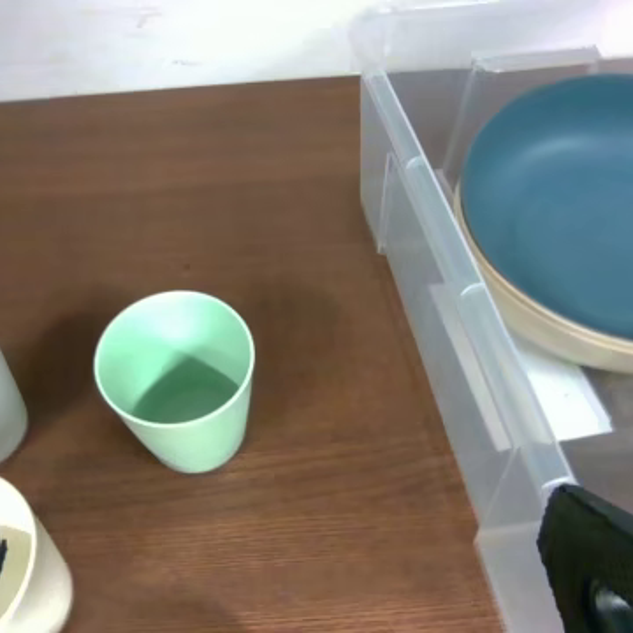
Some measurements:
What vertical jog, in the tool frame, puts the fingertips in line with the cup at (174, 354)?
Down: 91 millimeters
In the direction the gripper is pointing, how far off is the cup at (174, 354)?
~215 millimeters
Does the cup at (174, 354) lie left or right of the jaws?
Left
